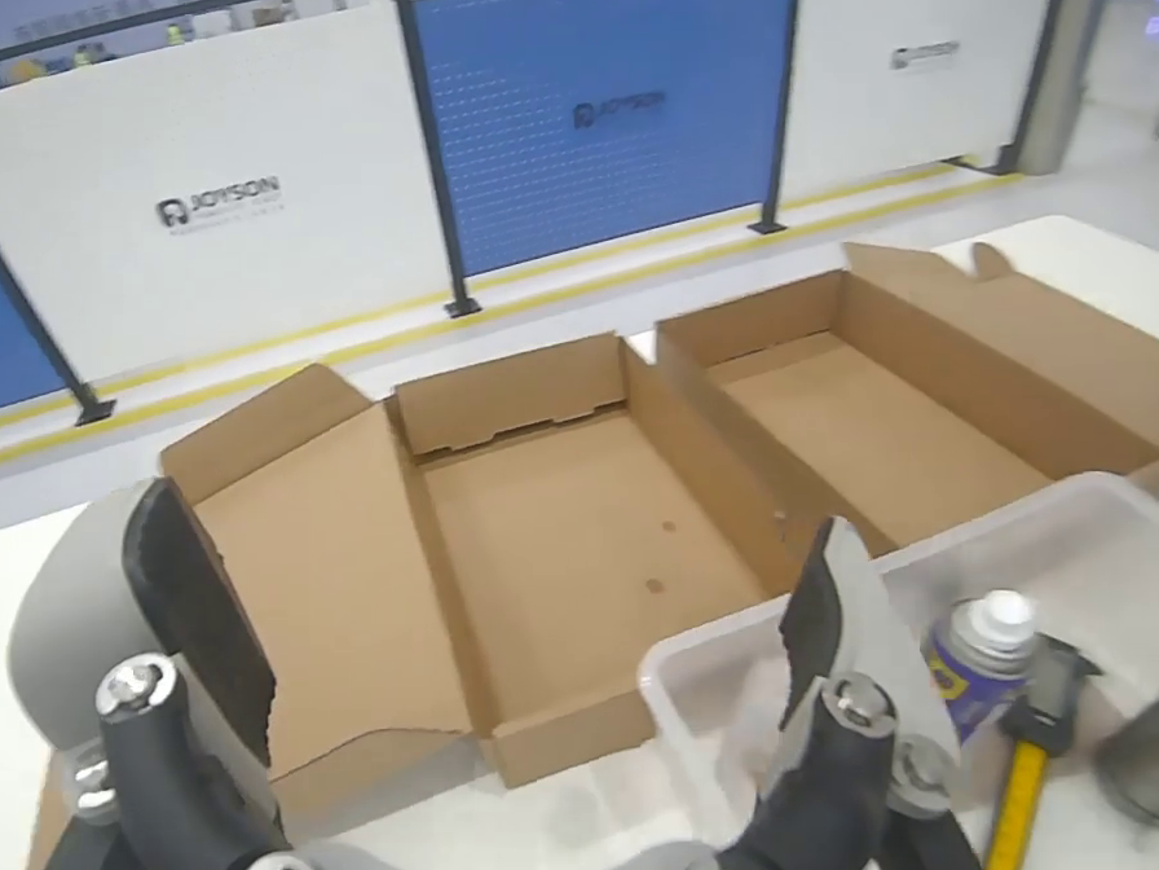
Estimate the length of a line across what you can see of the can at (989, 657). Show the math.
Real span ≈ 4.8 cm
Edge pixels: (965, 601), (1008, 702)
Span in the image = √((1008 - 965)² + (702 - 601)²) = 110 px
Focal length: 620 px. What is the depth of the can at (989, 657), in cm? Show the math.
Depth = focal length · real span / span in the image = 620 · 4.8 / 110 = 27.1 cm
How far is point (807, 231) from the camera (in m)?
2.67
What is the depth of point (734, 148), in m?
2.53
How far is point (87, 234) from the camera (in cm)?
201.3
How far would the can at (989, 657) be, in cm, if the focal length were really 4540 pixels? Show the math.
Depth = focal length · real span / span in the image = 4540 · 4.8 / 110 = 198.1 cm
